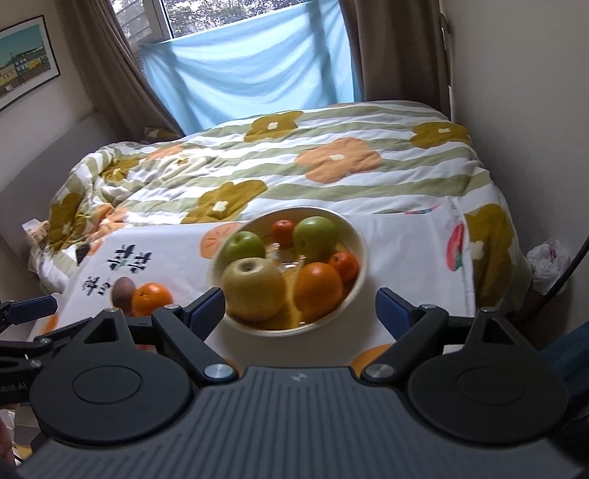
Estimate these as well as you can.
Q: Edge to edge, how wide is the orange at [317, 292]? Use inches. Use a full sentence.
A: The breadth of the orange at [317, 292] is about 2.0 in.
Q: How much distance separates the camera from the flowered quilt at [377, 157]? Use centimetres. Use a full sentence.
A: The flowered quilt at [377, 157] is at a depth of 84.9 cm.
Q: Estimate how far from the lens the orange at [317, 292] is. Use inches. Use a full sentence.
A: Seen from the camera, the orange at [317, 292] lies at a depth of 10.3 in.
